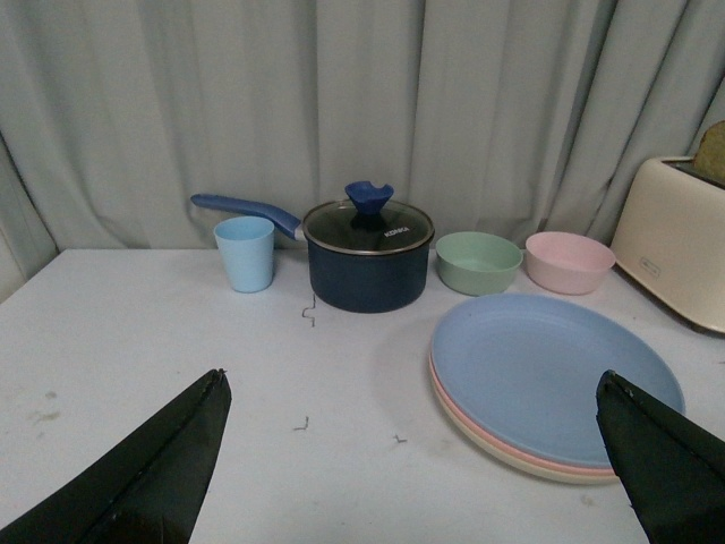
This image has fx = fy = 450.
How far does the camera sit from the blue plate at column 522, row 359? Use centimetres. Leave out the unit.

48.3

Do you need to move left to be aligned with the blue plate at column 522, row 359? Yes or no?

No.

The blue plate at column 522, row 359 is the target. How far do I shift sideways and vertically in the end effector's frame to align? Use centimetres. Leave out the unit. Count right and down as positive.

(16.3, 24.8)

